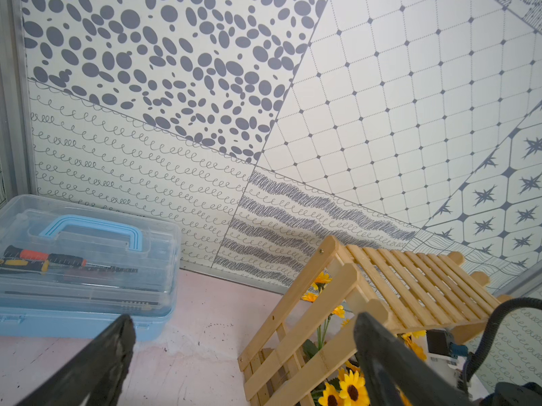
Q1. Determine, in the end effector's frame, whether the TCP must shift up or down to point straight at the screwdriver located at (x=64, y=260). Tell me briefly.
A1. Go down.

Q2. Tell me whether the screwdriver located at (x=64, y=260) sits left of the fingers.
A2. yes

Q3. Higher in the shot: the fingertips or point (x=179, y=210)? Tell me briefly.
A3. In the shot, point (x=179, y=210) appears higher than the fingertips.

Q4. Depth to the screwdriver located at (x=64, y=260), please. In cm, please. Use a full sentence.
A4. Looking through the camera, the screwdriver located at (x=64, y=260) is about 32.9 centimeters away.

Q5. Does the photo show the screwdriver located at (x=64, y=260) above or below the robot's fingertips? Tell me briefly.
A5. In the photo, the screwdriver located at (x=64, y=260) is above the robot's fingertips.

